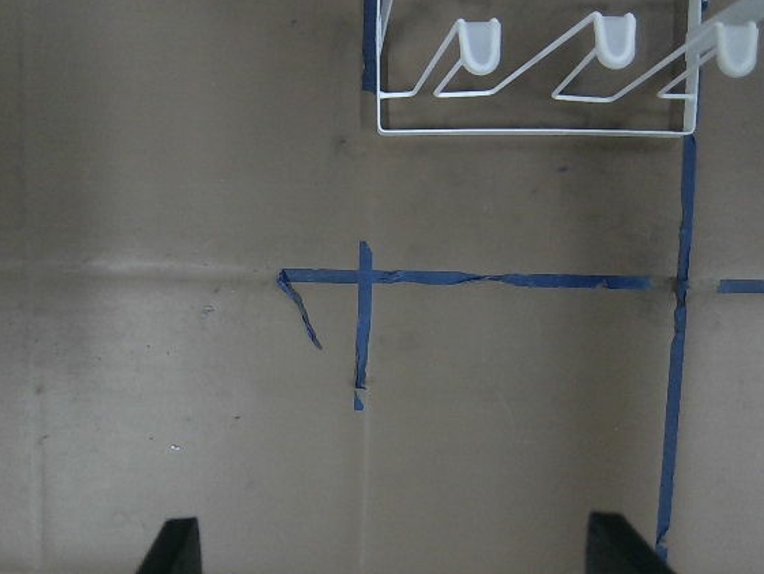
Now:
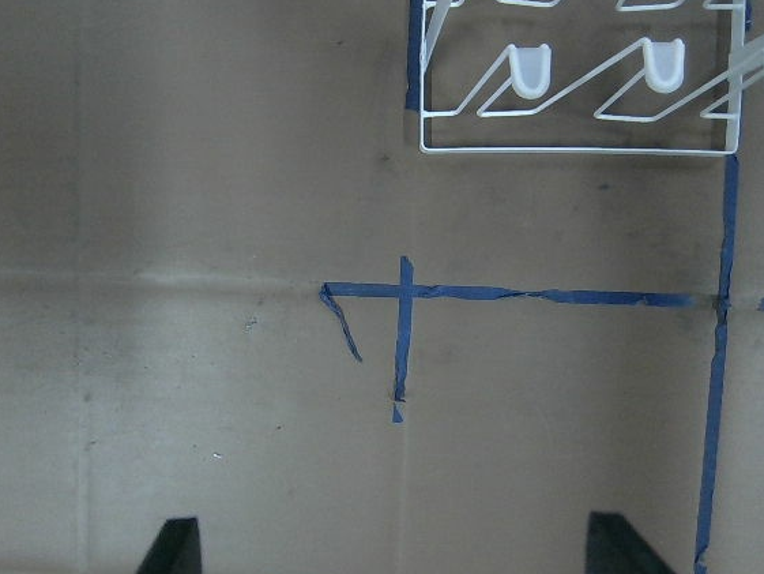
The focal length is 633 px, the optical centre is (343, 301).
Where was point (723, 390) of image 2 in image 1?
[683, 372]
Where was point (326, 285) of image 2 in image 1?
[283, 272]
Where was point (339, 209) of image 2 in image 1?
[296, 193]
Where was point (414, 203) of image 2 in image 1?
[372, 187]
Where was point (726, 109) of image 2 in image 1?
[683, 89]
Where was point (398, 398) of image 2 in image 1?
[359, 386]
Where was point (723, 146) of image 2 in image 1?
[681, 127]
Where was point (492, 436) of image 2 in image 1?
[454, 422]
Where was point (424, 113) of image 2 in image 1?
[380, 94]
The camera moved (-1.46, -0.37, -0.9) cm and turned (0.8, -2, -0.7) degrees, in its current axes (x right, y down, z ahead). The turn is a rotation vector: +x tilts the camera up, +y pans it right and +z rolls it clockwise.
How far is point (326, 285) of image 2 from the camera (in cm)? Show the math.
In image 1: (283, 272)
Lens distortion: small
Corrected for the turn = (283, 272) rotated by (-0.8, 2, 0.7) degrees = (306, 280)
Parallax in x = 306 − 326 = -20 px
Pixels from centre = 306 − 343 = -37 px
Depth = (focal length × move right − pixels from centre × move ahead) / parallax = (633 × (-1.46) − (-37) × (-0.9)) / (-20) = (-924.18 − 33.3) / (-20) = -957.48 / (-20) = 47.9 cm
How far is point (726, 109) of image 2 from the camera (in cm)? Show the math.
In image 1: (683, 89)
Lens distortion: small
Corrected for the turn = (683, 89) rotated by (-0.8, 2, 0.7) degrees = (713, 99)
Parallax in x = 713 − 726 = -13 px
Pixels from centre = 713 − 343 = 370 px
Depth = (focal length × move right − pixels from centre × move ahead) / parallax = (633 × (-1.46) − 370 × (-0.9)) / (-13) = (-924.18 − (-333)) / (-13) = -591.18 / (-13) = 45.5 cm
